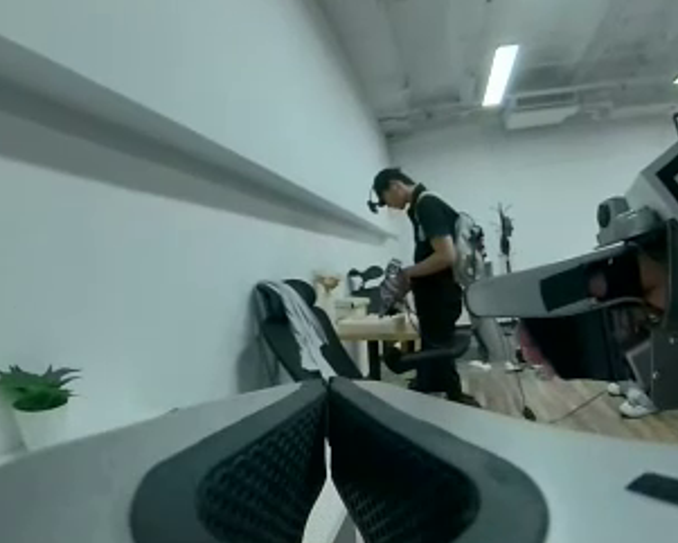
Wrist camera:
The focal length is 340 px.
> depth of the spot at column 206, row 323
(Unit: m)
1.086m.
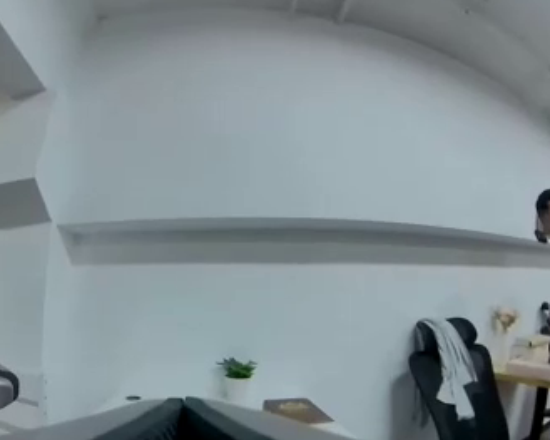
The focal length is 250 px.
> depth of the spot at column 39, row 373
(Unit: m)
0.533m.
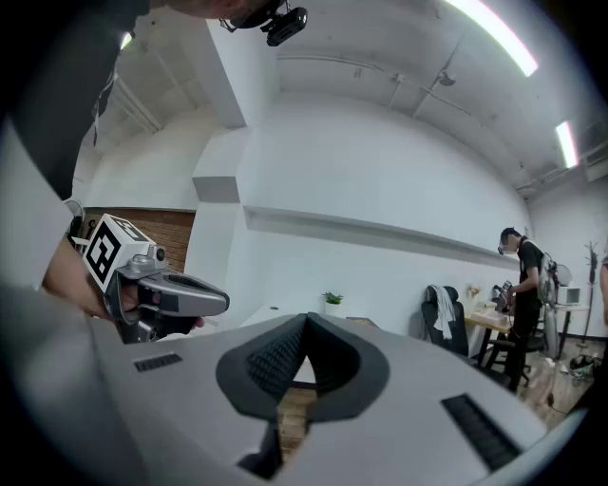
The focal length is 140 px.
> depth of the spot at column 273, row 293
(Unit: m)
1.090m.
